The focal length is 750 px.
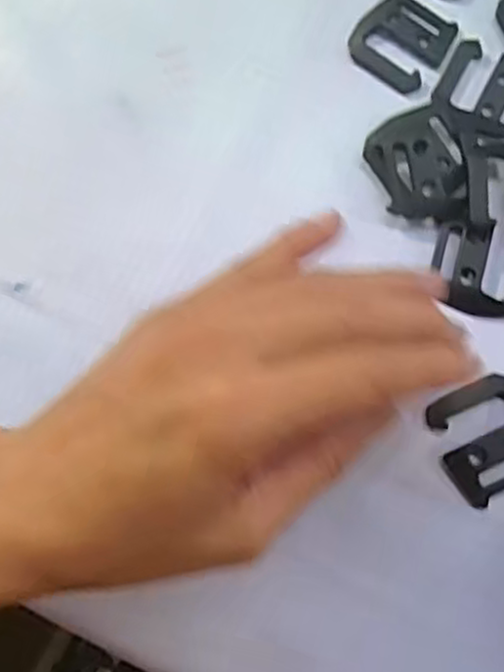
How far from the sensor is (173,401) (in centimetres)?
18.9

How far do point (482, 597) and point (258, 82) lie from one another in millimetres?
210

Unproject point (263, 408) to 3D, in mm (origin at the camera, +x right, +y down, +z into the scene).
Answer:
(3, 18, 189)

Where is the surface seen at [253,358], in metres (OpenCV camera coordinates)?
(0.001, 0.006, 0.193)

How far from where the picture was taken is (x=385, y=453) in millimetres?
261

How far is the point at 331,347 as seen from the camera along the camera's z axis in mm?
198

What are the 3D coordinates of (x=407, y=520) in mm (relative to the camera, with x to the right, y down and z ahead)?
(54, 63, 256)

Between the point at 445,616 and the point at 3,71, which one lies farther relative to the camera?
the point at 3,71

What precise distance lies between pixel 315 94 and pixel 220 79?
0.04 metres

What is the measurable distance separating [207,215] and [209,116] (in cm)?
4.3

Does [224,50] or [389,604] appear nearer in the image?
[389,604]

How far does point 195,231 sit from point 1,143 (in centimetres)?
8.8

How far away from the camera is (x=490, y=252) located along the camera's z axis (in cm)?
27.1

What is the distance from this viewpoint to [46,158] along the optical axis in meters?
0.30

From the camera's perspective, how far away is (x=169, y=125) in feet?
0.97

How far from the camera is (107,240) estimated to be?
0.939ft

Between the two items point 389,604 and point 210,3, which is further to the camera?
point 210,3

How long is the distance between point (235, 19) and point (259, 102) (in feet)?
0.13

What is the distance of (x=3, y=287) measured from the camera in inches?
11.17

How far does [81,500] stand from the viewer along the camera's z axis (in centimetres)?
19.7

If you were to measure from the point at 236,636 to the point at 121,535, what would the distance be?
3.33 inches
